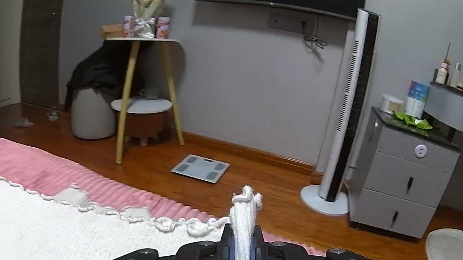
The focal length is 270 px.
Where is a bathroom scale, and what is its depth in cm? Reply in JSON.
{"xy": [200, 168], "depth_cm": 154.8}
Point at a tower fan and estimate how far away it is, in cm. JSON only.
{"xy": [350, 111], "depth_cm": 118.5}
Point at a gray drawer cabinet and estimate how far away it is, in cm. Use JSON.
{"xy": [408, 180], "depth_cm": 102.7}
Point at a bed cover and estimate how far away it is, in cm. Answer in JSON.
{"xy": [38, 173], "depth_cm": 36.4}
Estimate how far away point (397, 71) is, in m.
1.199
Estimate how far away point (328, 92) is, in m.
1.480
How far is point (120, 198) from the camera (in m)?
0.349
